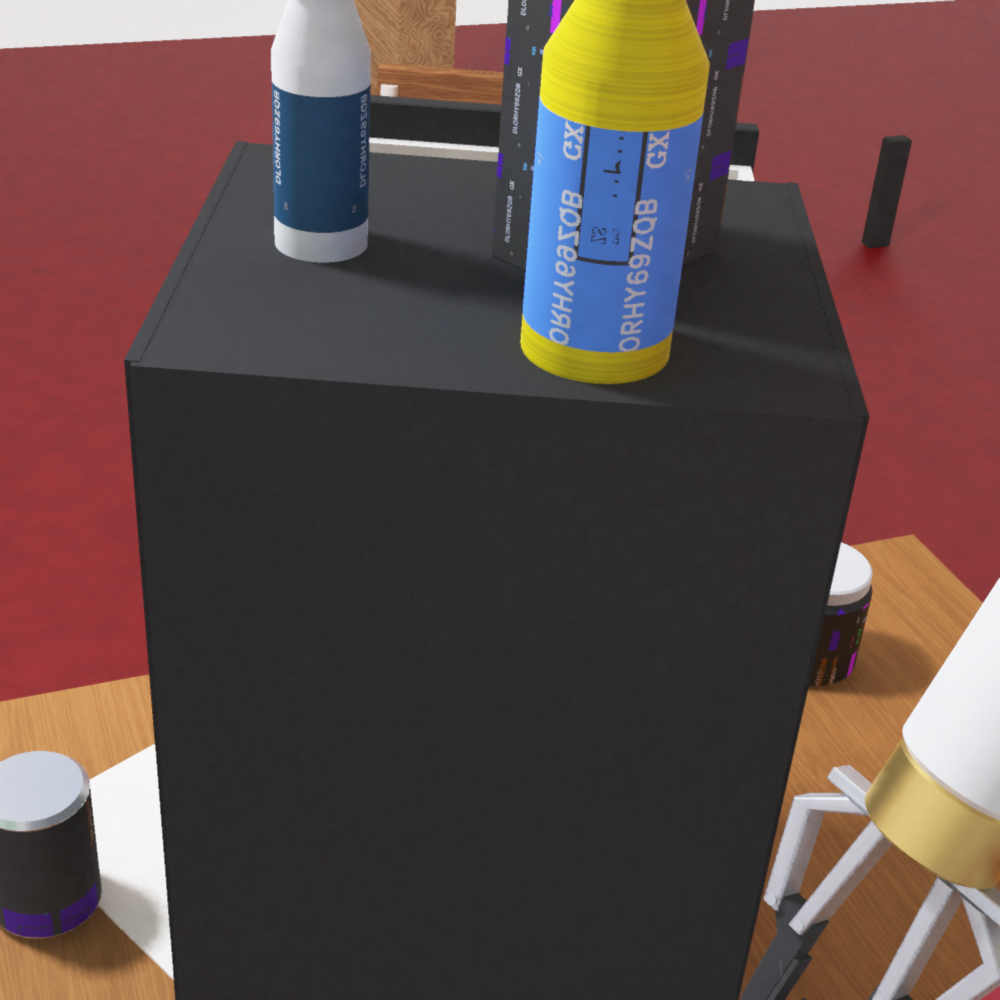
**Question:** Need the closer of point <70, 742> and the can at pixel <46, 845> to the camera. Answer in JSON.
**Answer:** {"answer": "can at pixel <46, 845>"}

**Question:** How far does the camera sit from point <39, 837> (inches)? Roughly is fine. Answer in JSON.
**Answer:** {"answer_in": 40}

**Question:** Which is closer: point <517, 551>, point <233, 832>? Answer in JSON.
**Answer:** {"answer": "point <517, 551>"}

**Question:** What's the camera's distance to point <23, 190> (inches)? Roughly is fine. Answer in JSON.
**Answer:** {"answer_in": 162}

**Question:** How much distance separates the camera from point <572, 537> (inches)? Roughly is fine. Answer in JSON.
**Answer:** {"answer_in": 27}

**Question:** what is distance of point <33, 207> to the camera
Give it in inches. Roughly is fine. Answer in JSON.
**Answer:** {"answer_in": 158}

